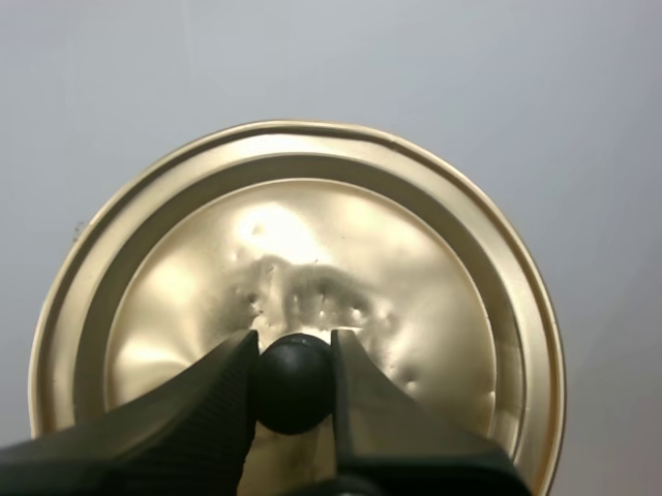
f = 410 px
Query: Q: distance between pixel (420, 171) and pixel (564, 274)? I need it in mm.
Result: 135 mm
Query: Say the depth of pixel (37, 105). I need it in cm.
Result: Depth: 24.6 cm.
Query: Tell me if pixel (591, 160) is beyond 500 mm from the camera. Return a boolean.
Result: false
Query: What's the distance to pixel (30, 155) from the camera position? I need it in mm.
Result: The depth is 240 mm.
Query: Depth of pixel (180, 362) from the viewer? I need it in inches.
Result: Roughly 5.7 in.
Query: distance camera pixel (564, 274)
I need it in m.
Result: 0.226 m from the camera.
